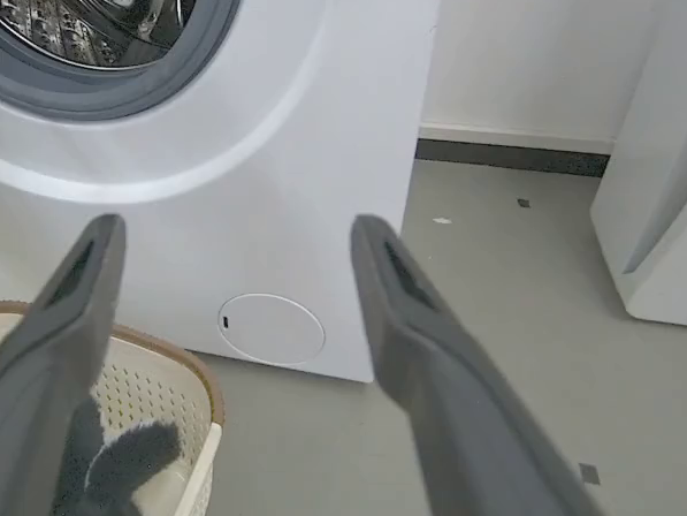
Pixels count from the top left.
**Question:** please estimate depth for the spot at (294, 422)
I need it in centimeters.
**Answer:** Around 63.4 cm

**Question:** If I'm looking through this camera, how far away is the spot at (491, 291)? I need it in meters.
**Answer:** Around 0.812 m

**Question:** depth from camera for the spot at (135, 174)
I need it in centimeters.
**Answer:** Around 50.2 cm

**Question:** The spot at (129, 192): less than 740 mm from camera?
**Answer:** Yes

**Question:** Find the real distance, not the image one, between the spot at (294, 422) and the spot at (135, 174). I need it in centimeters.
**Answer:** Around 31.7 cm

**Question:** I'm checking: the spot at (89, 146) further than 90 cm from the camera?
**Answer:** No

